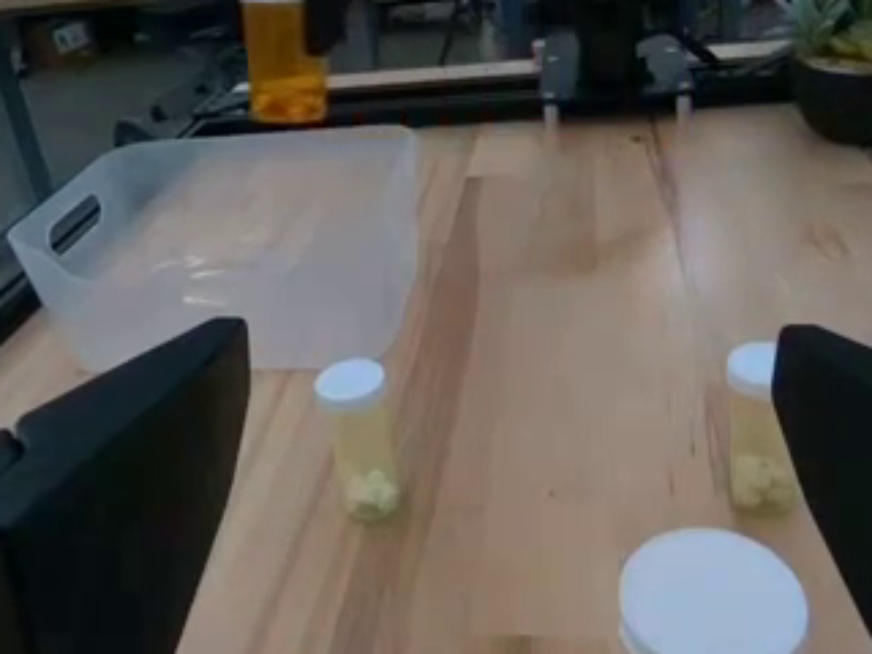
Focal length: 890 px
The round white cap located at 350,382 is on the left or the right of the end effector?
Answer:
left
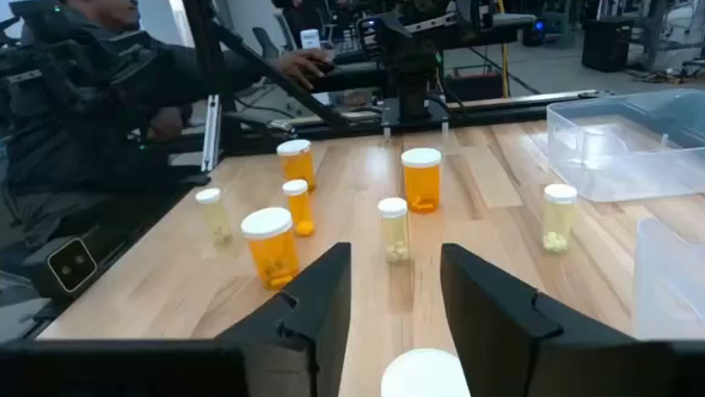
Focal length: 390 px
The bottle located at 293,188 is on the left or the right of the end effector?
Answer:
left
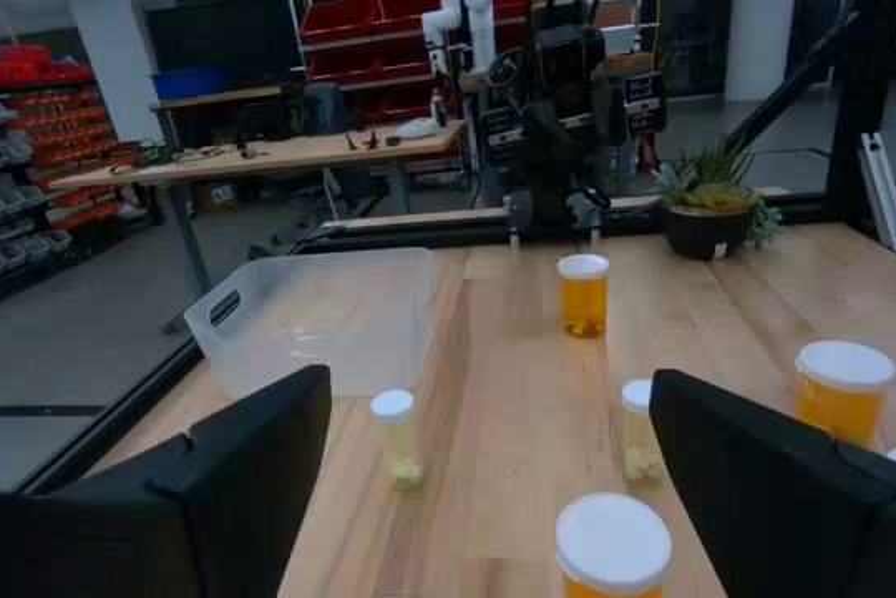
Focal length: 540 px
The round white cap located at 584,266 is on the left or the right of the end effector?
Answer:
right
